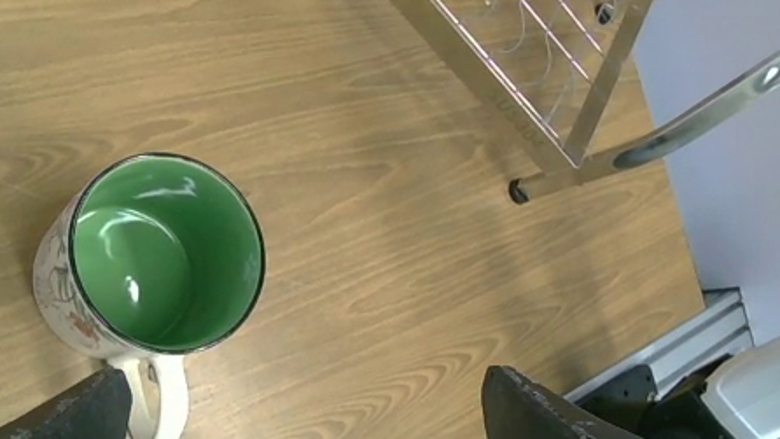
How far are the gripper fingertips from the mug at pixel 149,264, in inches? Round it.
12 in
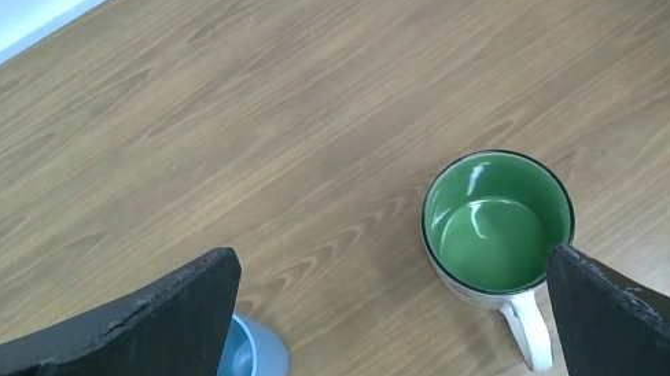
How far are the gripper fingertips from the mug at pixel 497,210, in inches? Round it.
13 in
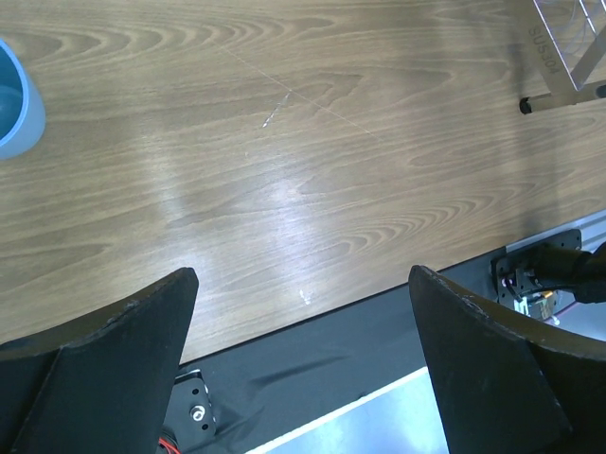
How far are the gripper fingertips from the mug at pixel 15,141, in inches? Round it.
8 in
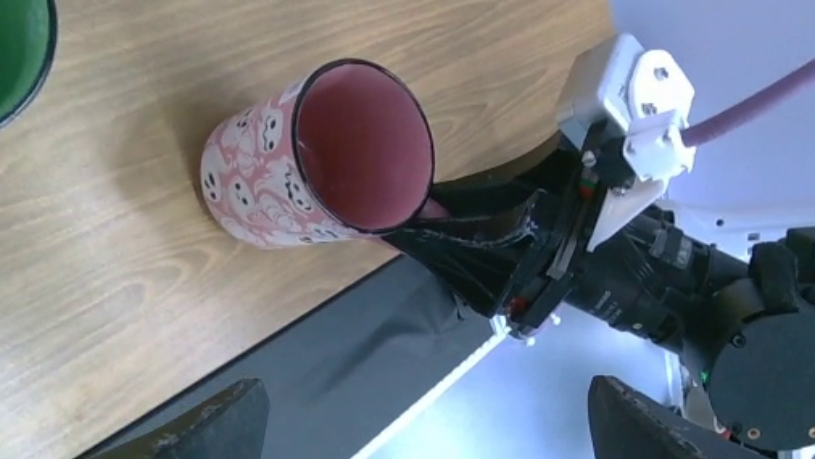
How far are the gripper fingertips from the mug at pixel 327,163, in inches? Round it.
9 in
